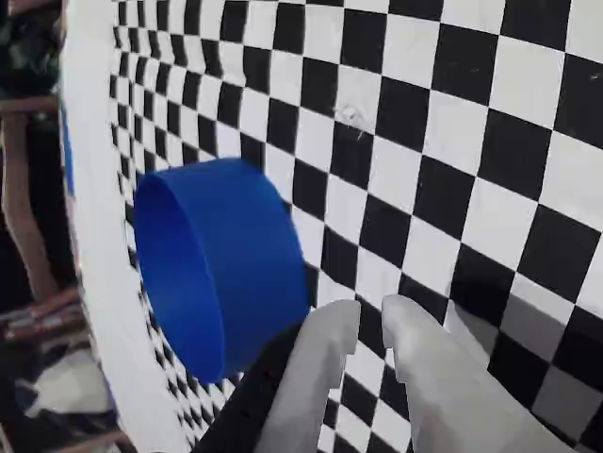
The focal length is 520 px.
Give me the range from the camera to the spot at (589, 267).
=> 118 millimeters or so.
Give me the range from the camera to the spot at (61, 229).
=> 800 millimeters or so.
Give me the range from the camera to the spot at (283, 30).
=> 186 millimeters or so.
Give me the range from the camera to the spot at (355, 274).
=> 187 millimeters or so.
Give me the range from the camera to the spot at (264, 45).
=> 197 millimeters or so.
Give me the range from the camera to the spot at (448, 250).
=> 153 millimeters or so.
